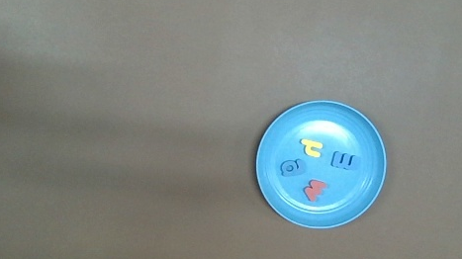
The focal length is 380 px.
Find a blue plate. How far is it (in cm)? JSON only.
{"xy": [321, 161], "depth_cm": 59.7}
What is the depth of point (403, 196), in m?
0.606
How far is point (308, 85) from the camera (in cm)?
59.0
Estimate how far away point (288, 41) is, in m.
0.584
